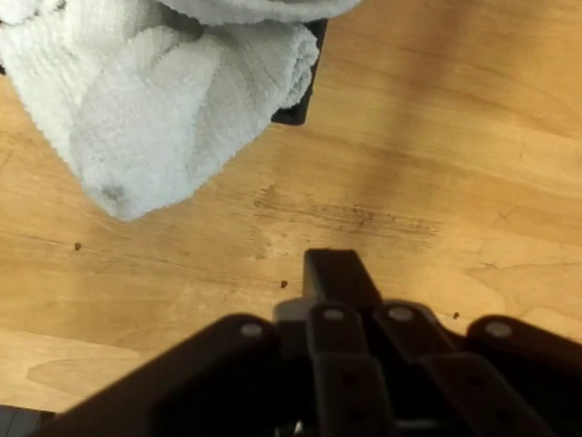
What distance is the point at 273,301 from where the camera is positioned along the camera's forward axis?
452 mm

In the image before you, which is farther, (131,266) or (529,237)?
(529,237)

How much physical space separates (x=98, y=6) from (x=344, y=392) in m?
0.199

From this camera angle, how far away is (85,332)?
1.439ft

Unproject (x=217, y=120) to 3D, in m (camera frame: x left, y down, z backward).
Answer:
(0.030, -0.040, -0.237)

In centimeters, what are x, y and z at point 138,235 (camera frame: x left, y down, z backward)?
(10.9, 1.2, -41.5)

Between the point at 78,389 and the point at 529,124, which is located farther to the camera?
the point at 78,389

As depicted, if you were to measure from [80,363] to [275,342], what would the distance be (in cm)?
37.5

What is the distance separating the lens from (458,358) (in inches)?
4.26

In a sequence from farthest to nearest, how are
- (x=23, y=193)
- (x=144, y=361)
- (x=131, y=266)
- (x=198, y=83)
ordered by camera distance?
(x=144, y=361), (x=131, y=266), (x=23, y=193), (x=198, y=83)

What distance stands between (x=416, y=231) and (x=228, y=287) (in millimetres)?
144

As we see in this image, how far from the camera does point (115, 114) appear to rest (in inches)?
8.22

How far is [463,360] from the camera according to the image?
4.24 inches

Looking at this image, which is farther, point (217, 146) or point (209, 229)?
point (209, 229)

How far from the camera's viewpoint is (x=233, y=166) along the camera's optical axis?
0.406m

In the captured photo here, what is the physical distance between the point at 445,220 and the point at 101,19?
295 mm

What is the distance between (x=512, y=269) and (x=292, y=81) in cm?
29.6

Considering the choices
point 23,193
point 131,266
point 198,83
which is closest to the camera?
point 198,83

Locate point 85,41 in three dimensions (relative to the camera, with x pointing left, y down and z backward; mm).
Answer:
(84, -72, -233)

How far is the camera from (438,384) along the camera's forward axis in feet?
0.329

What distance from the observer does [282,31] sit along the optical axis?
0.237 m

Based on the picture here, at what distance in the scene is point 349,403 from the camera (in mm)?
93

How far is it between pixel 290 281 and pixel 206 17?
259 mm
